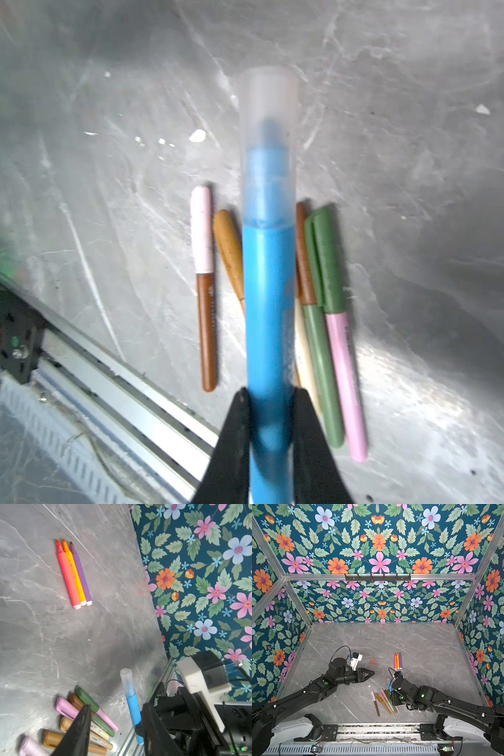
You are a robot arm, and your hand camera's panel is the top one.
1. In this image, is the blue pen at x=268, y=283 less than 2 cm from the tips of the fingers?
No.
